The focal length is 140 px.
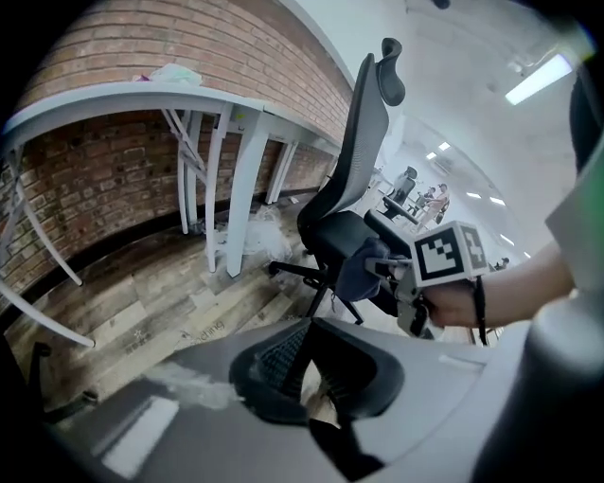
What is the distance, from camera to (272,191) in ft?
4.31

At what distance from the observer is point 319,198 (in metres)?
0.47

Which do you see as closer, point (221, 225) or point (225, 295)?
point (225, 295)

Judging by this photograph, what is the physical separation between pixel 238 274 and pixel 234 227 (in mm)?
332

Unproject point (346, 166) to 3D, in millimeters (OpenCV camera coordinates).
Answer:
(122, -213, 367)

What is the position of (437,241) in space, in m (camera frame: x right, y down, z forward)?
(0.155, -0.001, 0.125)

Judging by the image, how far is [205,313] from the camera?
1.760 feet

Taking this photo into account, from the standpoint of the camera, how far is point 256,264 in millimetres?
834

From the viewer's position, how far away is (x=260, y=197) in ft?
4.38

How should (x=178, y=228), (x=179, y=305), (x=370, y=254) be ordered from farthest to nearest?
(x=178, y=228)
(x=179, y=305)
(x=370, y=254)

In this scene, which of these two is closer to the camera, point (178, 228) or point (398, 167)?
point (178, 228)

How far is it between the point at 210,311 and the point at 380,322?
1080 mm

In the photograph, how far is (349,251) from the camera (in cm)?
46.8

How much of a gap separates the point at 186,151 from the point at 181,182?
28.9 centimetres

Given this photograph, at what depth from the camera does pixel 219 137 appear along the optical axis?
0.31 metres

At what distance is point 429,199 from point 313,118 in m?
4.18

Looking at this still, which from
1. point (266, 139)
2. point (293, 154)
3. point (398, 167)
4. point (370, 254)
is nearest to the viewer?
point (370, 254)

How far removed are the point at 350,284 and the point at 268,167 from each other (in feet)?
3.93

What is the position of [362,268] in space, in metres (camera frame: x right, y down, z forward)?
(0.127, 0.057, 0.285)

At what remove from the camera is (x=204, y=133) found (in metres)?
0.58

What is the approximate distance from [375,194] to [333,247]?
468.8 cm

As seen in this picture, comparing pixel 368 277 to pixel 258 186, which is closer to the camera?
pixel 368 277

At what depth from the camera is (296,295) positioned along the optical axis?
0.80 meters
